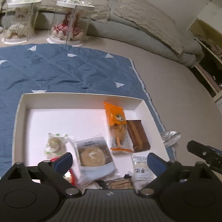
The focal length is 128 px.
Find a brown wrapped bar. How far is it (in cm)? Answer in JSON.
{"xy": [137, 135], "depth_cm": 32.9}
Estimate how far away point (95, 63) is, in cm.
44.4
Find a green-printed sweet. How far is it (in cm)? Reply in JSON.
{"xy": [54, 143], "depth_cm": 23.0}
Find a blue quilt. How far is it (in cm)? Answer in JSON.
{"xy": [59, 71], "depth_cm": 35.4}
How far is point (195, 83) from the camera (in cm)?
94.3
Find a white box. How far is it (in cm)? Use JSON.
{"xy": [18, 119], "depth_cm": 20.2}
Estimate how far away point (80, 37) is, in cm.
51.2
